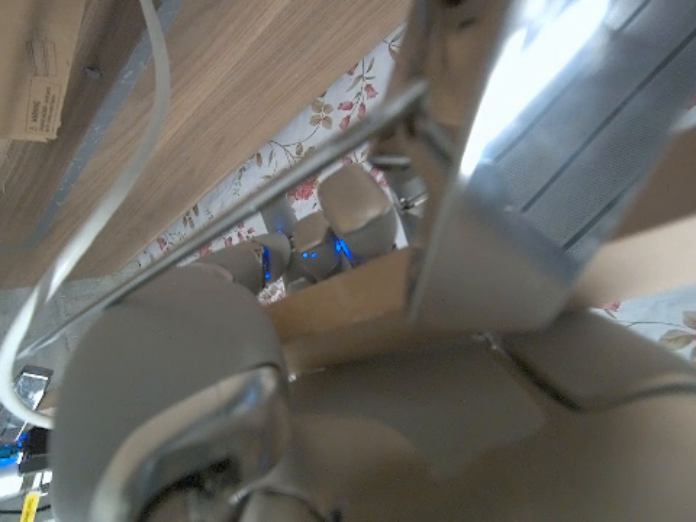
How far is point [297, 106] from point [210, 158]? In inches, please. 6.6 in
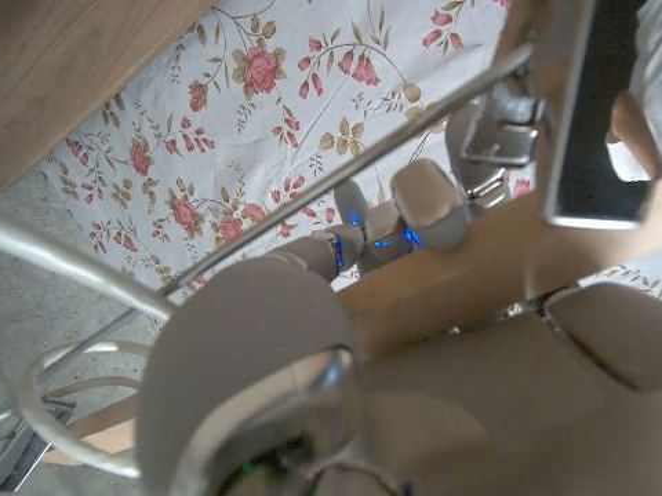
How far is point [237, 139] from point [233, 29]? In inches, please. 5.3 in
